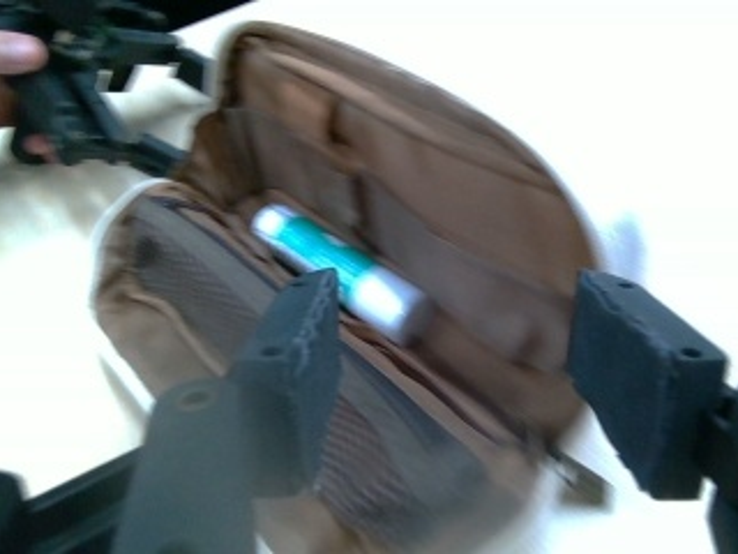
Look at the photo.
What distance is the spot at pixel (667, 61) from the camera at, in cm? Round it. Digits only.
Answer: 34
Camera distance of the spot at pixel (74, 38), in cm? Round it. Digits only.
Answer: 30
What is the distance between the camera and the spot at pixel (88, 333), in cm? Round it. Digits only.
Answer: 26
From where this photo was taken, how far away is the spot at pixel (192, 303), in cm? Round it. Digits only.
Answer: 20
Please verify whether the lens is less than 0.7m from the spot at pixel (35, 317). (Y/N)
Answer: Y
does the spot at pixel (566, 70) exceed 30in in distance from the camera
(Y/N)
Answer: N
